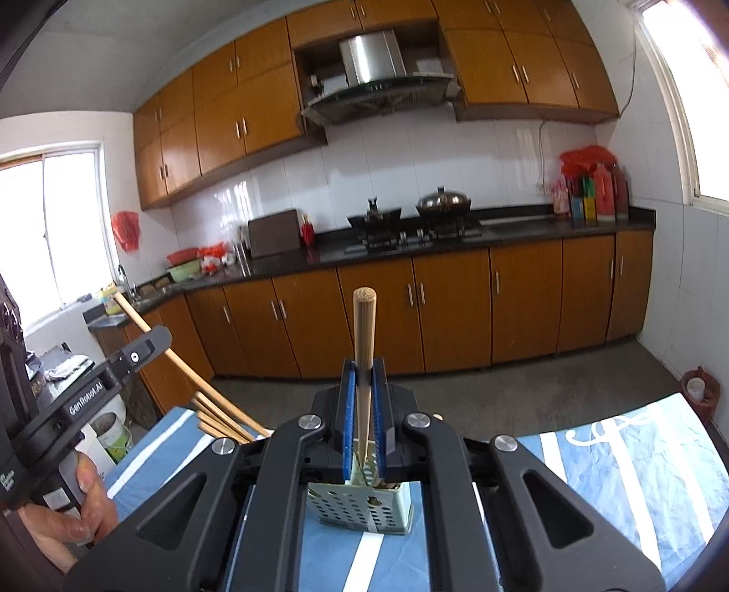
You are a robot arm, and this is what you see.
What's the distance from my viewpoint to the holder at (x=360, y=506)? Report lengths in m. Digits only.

0.25

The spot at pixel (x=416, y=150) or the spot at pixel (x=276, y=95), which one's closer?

spot at pixel (x=276, y=95)

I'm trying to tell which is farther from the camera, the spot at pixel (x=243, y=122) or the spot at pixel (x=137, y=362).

spot at pixel (x=243, y=122)

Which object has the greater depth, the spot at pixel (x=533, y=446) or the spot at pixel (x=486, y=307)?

spot at pixel (x=486, y=307)

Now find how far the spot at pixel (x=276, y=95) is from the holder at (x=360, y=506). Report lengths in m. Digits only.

1.84

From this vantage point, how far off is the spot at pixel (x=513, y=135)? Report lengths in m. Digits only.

1.45

